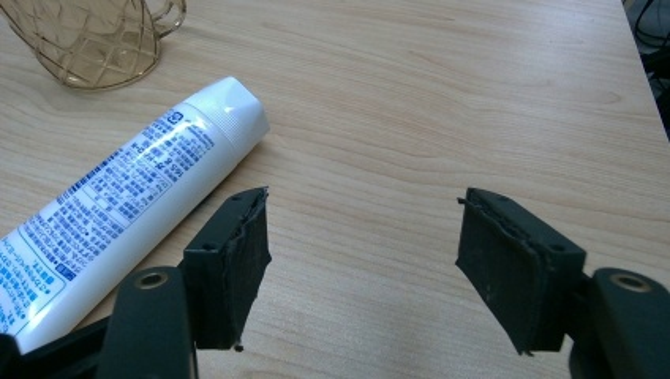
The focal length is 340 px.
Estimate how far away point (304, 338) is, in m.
0.132
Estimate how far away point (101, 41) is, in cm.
19.9
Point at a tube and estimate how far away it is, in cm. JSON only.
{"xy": [78, 247], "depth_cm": 12.6}
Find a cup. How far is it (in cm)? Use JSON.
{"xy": [92, 37], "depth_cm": 19.4}
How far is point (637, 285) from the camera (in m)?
0.062
